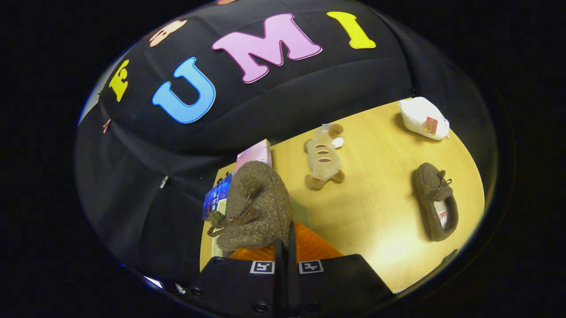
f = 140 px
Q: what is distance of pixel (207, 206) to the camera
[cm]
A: Maybe 59.5 cm.
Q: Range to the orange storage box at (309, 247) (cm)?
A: About 8.8 cm.
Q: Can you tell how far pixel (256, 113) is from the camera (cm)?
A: Approximately 60.2 cm.
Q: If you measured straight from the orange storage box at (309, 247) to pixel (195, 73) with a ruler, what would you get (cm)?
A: They're about 71.4 cm apart.
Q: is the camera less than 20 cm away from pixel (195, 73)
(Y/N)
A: N
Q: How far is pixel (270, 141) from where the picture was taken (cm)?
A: 73.7 cm.
